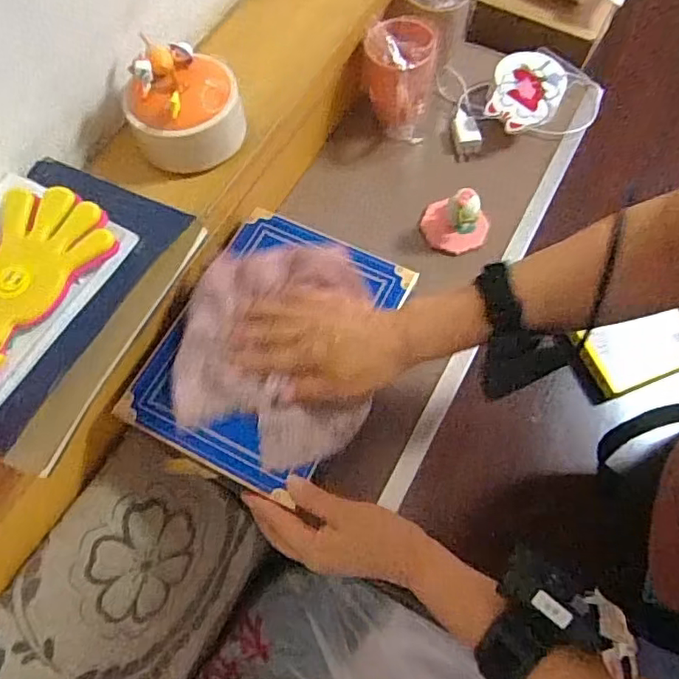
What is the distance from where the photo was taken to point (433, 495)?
0.687 m

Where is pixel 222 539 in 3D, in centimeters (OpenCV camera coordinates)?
(-13.3, 22.7, 64.8)

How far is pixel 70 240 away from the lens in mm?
466

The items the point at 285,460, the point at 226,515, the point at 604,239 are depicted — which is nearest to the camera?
the point at 604,239

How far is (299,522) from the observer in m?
0.480

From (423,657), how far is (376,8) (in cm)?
83.7

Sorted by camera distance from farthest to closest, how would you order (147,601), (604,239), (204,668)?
(204,668)
(147,601)
(604,239)

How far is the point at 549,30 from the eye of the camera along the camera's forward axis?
888 millimetres

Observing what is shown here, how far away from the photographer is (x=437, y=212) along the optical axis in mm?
718

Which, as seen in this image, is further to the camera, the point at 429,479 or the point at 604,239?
the point at 429,479

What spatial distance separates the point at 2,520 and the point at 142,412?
0.484 feet

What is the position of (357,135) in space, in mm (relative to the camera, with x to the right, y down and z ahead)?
(24, -274, 767)

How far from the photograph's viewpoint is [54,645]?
525mm

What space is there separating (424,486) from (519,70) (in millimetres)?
566

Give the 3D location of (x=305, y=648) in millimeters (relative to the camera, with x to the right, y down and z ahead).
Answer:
(-45, 402, 745)

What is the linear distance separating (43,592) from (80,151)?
0.432 metres

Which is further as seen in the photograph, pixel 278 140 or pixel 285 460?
pixel 278 140

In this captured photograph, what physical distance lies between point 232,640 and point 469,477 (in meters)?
0.368

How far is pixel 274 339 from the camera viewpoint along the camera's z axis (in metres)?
0.538

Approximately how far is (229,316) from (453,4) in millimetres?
521

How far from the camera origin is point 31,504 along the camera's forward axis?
1.705ft

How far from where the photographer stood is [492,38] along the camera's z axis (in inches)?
34.66

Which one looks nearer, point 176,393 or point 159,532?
point 176,393
